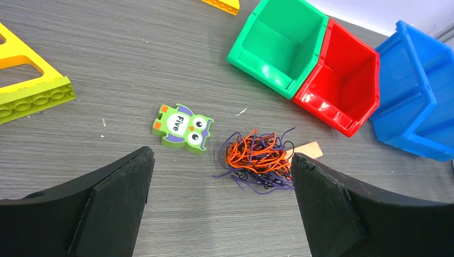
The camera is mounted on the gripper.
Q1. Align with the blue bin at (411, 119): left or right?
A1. right

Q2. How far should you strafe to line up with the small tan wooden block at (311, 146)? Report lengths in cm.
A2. 13 cm to the right

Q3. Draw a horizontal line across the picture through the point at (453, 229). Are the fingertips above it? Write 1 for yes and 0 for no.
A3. 1

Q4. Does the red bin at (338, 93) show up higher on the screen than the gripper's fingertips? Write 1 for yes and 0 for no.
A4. 1

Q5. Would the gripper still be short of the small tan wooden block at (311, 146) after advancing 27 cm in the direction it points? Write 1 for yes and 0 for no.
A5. 0

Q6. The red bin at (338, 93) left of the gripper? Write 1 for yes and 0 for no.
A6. 0

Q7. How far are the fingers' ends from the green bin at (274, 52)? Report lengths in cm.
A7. 35 cm

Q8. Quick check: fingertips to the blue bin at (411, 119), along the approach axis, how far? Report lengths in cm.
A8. 17 cm

